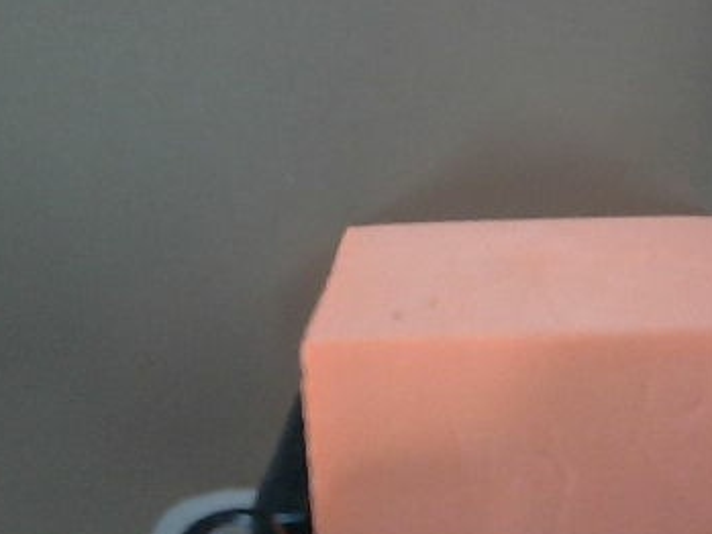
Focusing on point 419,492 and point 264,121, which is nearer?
point 419,492

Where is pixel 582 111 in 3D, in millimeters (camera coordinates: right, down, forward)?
(37, -25, 151)

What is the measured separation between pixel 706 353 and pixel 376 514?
0.131ft

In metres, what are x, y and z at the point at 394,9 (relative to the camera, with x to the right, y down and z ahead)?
(0.006, -0.041, 0.149)

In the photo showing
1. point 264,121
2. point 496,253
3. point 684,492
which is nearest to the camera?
point 684,492

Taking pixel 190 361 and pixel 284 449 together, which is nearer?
pixel 284 449

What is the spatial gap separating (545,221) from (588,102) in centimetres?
2.1

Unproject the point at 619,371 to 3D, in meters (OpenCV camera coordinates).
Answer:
(0.028, 0.011, 0.101)

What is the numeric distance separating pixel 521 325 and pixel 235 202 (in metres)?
0.07

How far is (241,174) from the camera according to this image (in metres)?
0.16

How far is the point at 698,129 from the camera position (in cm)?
15.0

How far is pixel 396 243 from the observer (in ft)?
0.48

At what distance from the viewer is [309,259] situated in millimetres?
162

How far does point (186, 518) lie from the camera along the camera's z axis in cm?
16.4

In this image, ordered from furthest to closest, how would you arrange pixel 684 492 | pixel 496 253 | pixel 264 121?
pixel 264 121 → pixel 496 253 → pixel 684 492

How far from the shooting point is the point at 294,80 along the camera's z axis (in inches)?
6.06

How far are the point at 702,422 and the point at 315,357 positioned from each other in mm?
43

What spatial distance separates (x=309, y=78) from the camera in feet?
0.50

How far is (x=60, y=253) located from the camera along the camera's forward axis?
165 mm

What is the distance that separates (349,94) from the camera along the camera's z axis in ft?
0.50

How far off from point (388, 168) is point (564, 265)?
0.132ft

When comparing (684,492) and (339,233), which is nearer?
(684,492)
